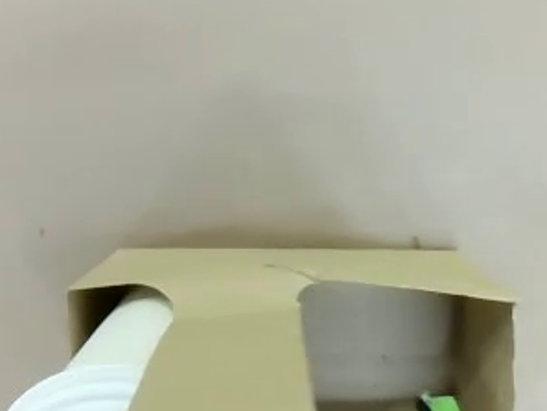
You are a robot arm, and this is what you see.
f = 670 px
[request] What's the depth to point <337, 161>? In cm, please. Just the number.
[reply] 33.9
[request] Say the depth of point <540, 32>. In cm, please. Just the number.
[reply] 33.4
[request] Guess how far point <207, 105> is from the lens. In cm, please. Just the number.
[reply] 33.6
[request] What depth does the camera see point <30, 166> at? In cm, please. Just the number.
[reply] 33.7
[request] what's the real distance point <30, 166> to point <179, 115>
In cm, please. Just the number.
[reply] 8.4
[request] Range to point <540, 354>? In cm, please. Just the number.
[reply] 35.2
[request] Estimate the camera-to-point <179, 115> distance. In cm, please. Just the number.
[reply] 33.6
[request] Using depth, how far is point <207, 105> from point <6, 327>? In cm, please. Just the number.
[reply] 16.3
